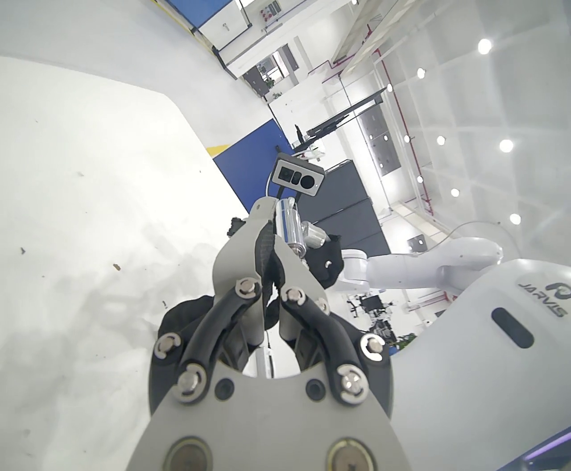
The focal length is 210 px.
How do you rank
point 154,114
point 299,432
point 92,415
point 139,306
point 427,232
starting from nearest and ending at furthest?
1. point 299,432
2. point 92,415
3. point 139,306
4. point 154,114
5. point 427,232

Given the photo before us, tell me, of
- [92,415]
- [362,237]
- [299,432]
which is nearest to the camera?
[299,432]

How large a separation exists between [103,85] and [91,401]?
1.675ft

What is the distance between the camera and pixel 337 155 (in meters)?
6.052

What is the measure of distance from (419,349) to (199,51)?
5414 mm

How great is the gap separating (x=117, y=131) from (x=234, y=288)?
1.432 ft

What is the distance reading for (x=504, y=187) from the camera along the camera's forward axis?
374.7cm

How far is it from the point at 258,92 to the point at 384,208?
507.4 centimetres

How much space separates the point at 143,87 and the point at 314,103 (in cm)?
567.7

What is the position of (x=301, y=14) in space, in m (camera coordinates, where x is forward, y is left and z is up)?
(3.940, -0.574, 4.443)

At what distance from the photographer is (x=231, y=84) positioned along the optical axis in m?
4.929

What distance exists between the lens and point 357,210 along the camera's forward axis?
386.8 centimetres

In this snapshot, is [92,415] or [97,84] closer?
[92,415]

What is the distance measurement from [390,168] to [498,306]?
22.740 ft

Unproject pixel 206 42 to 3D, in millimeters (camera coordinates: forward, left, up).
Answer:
(4191, 1378, 4067)

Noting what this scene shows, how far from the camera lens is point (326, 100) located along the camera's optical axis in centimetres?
612.3

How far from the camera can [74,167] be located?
266 mm

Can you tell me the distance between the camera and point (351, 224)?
3994 millimetres

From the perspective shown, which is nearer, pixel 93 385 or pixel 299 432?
pixel 299 432

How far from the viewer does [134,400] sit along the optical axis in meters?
0.211

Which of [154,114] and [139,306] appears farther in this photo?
[154,114]

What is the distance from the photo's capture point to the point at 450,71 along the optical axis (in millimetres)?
3712

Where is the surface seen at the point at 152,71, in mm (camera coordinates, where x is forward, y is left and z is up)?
(1957, 1165, 1622)
